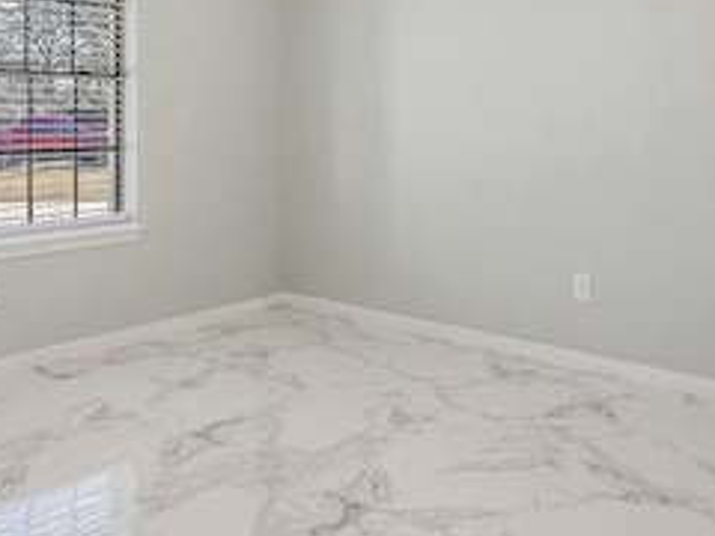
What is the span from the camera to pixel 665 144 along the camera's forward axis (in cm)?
408

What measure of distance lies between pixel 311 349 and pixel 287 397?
758 mm

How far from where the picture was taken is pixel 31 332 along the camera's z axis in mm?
4062

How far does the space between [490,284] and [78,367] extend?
6.94 feet

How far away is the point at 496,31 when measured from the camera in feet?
14.7

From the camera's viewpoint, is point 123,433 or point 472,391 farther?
point 472,391

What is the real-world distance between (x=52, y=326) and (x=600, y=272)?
2.62 metres

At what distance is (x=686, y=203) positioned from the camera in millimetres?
4080

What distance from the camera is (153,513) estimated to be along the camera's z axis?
275cm

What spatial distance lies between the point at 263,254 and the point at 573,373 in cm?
192

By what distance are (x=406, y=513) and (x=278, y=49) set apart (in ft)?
10.6

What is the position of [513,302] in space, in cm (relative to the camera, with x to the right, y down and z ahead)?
(75, 14, 464)

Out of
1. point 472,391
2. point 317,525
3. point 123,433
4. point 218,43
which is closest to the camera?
point 317,525

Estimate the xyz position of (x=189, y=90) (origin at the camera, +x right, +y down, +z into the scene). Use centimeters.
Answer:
(-95, -99, 468)

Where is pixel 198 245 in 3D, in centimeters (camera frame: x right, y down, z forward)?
(-92, -14, 490)

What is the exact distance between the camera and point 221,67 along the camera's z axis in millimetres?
4860

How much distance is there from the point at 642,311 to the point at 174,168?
241 centimetres

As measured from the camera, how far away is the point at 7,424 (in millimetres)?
3356

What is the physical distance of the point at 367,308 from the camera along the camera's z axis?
5203 mm

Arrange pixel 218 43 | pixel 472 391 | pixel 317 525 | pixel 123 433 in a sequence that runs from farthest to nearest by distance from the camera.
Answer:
pixel 218 43 > pixel 472 391 > pixel 123 433 > pixel 317 525

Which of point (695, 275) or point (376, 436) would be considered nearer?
point (376, 436)

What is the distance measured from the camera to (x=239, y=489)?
295 centimetres

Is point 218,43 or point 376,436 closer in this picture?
point 376,436
